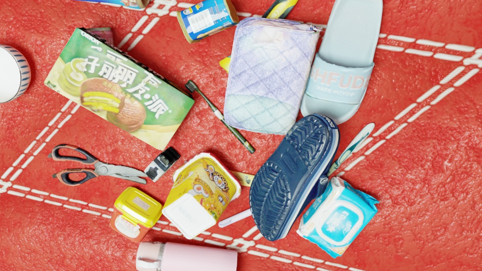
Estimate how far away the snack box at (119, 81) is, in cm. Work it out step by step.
Opposite edges: (60, 54), (180, 125)
True span across the view ≈ 25.0 cm
Span in the image = √((180 − 60)² + (125 − 54)²) = 139 px
Focal length ≈ 400 px
Depth = focal length × true span ÷ span in the image = 400 × 25.0 ÷ 139 = 71.9 cm
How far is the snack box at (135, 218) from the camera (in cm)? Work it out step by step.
Opposite edges: (147, 194), (121, 234)
True span across the view ≈ 9.7 cm
Span in the image = √((147 − 121)² + (234 − 194)²) = 48 px
Depth = focal length × true span ÷ span in the image = 400 × 9.7 ÷ 48 = 80.8 cm
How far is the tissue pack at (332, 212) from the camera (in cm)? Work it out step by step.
Opposite edges: (360, 190), (318, 246)
True span across the view ≈ 12.8 cm
Span in the image = √((360 − 318)² + (246 − 190)²) = 70 px
Depth = focal length × true span ÷ span in the image = 400 × 12.8 ÷ 70 = 73.1 cm
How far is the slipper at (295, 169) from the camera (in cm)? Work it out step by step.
Opposite edges: (336, 124), (256, 226)
True span across the view ≈ 23.0 cm
Span in the image = √((336 − 256)² + (226 − 124)²) = 130 px
Depth = focal length × true span ÷ span in the image = 400 × 23.0 ÷ 130 = 70.8 cm
